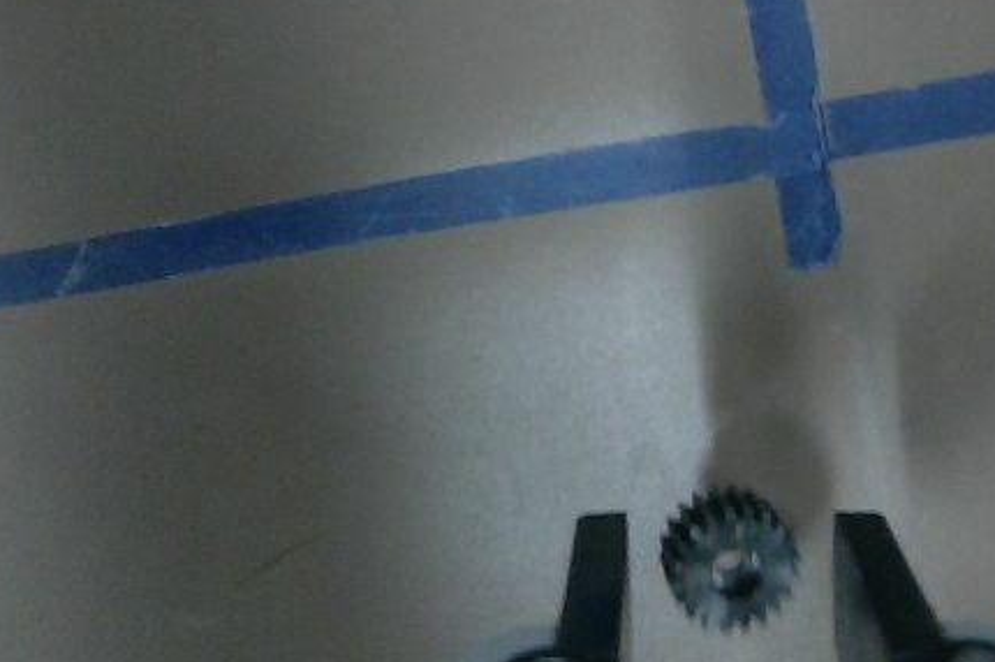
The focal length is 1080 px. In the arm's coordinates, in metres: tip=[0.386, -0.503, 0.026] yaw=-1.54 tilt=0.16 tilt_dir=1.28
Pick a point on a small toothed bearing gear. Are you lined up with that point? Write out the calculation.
Small toothed bearing gear: pixel (727, 570)
Going straight down, the gripper lands at: (744, 507)
Error right in the image ≈ -0.003 m
Error up in the image ≈ -0.011 m
Image right, in the arm's axes = (cos(yaw), sin(yaw)) = (cos(-1.54), sin(-1.54)) = (0.031, -1.000)
Image up, in the arm's axes = (-sin(yaw), cos(yaw)) = (1.000, 0.031)
Move = error right · image right + error up · image up = -0.003 · (0.031, -1.000) + (-0.011) · (1.000, 0.031) = (-0.011, 0.003) m
Goal = tip + move = (0.386, -0.503) + (-0.011, 0.003) = (0.375, -0.500) m
Length of the move = √((-0.011)² + 0.003²) = 0.011 m
Lined up (within 0.02 m)? 0.011 < 0.02, so yes
